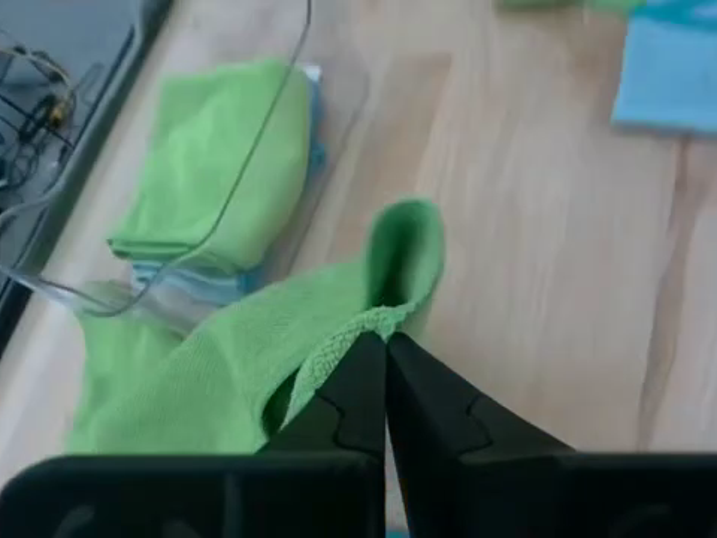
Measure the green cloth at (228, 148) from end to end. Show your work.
Real size ≈ 14.5 cm
Opposite edges: (187, 265), (260, 61)
Size in the image = √((260 - 187)² + (265 - 61)²) = 217 px
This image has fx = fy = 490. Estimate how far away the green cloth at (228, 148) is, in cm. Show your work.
Distance from the camera = focal length × real size / size in the image = 490 × 14.5 / 217 = 32.7 cm
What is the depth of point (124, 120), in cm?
49.2
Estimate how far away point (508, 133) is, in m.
0.29
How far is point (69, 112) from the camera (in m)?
2.32
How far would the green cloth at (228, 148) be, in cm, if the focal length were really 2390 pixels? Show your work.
Distance from the camera = focal length × real size / size in the image = 2390 × 14.5 / 217 = 159.7 cm
